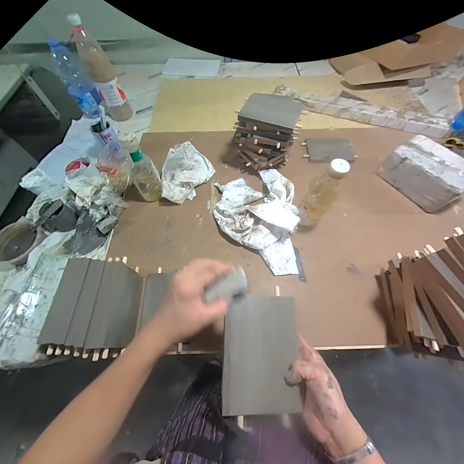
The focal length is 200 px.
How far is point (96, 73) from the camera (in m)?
0.691
